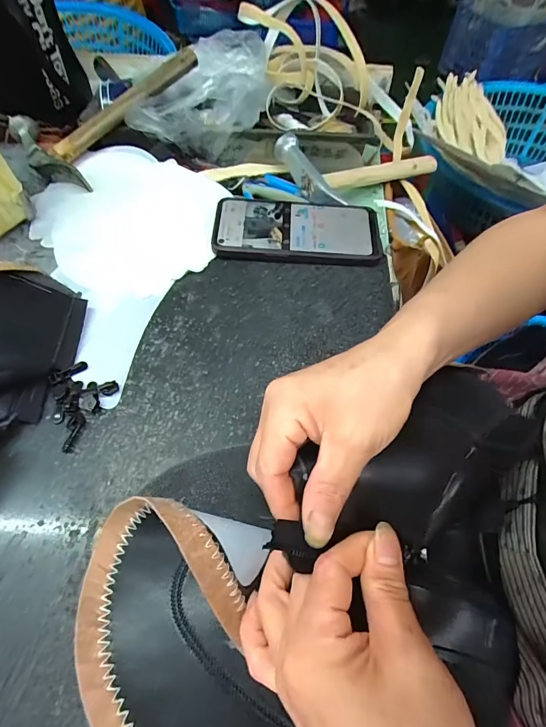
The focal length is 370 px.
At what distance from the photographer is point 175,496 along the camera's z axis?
0.759 feet

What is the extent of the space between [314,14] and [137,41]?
2.403 ft

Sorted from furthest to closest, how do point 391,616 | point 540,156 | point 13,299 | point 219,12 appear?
point 219,12, point 540,156, point 13,299, point 391,616

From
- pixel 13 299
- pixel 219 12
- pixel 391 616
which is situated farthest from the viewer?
pixel 219 12

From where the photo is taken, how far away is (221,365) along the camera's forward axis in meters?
0.305

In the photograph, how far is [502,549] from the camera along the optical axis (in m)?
0.306

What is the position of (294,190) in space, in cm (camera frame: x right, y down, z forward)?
(2.4, -19.6, 44.0)

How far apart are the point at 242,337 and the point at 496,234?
210 millimetres

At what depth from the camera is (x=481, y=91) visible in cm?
85.1

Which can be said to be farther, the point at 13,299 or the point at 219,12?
the point at 219,12

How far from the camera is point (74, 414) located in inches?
10.63

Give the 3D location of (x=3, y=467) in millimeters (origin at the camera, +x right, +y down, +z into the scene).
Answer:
(-187, 72, 249)

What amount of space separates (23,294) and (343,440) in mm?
272

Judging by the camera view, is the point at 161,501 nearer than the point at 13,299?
Yes

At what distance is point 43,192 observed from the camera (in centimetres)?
40.9

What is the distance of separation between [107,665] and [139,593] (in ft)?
0.113

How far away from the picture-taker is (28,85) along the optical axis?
47.1 centimetres

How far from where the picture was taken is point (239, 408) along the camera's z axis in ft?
0.931

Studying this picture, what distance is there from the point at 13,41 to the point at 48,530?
526 mm

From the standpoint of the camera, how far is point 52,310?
0.983 ft

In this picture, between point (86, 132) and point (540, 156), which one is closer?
point (86, 132)

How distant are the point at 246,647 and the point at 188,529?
0.066 meters

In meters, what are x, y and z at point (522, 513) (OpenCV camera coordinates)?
(0.202, 0.122, 0.303)
